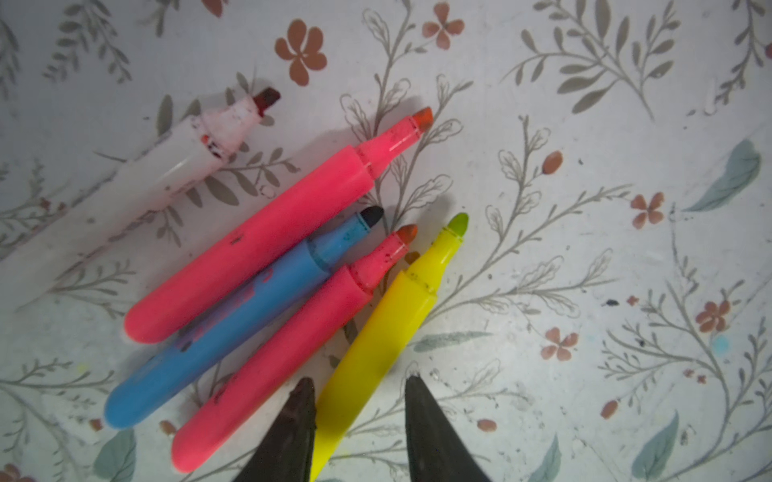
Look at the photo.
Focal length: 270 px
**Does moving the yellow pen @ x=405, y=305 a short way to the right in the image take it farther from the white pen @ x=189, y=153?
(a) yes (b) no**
a

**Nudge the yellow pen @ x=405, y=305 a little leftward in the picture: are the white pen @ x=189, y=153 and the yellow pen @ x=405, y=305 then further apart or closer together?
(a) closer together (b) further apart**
a

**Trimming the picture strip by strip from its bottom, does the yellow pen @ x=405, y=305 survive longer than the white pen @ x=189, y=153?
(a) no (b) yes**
a

